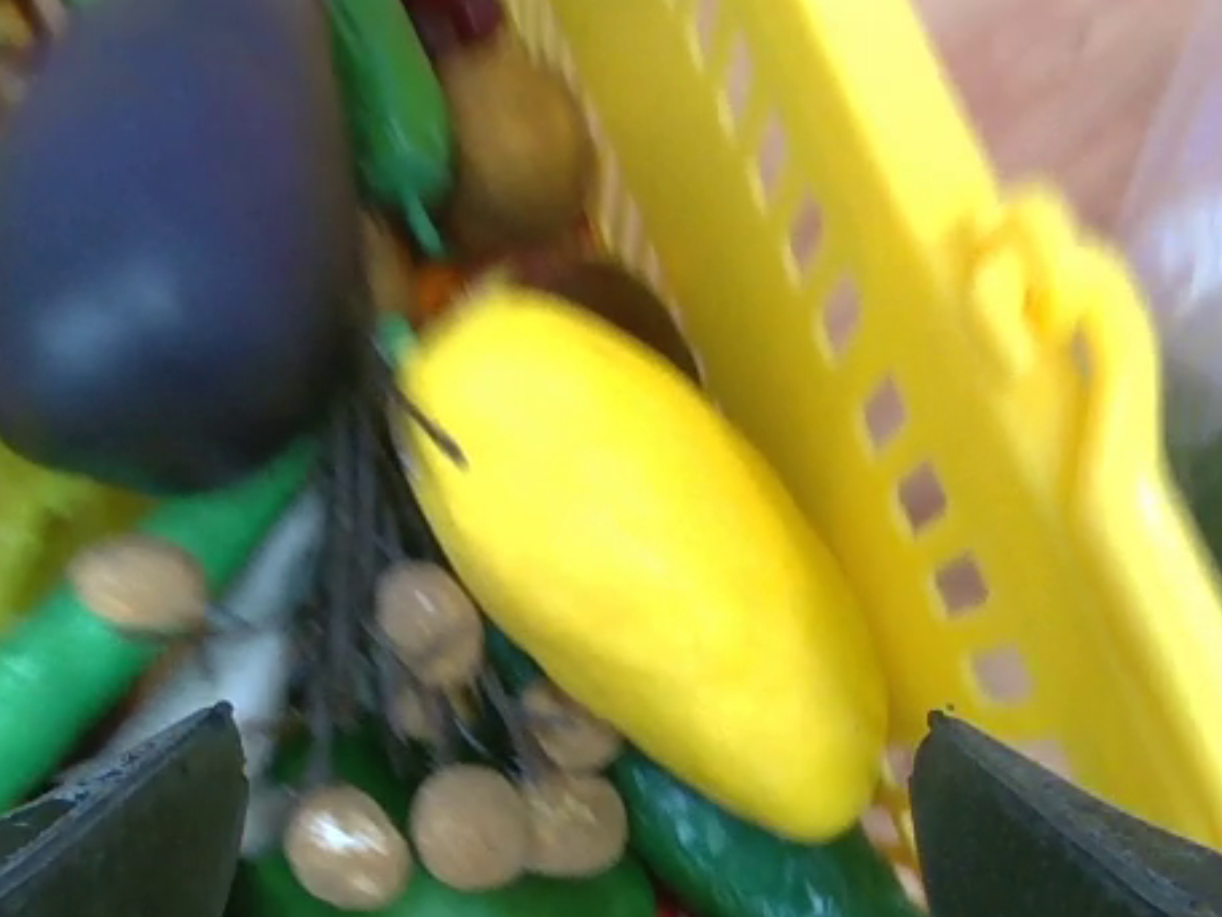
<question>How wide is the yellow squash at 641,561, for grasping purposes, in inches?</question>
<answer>2.2</answer>
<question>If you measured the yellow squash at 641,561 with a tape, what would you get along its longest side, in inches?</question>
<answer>4.7</answer>
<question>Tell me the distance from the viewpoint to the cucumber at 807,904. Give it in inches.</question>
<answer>9.3</answer>
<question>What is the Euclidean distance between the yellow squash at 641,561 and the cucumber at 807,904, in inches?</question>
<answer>3.4</answer>
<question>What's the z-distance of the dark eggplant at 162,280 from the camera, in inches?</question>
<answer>7.9</answer>
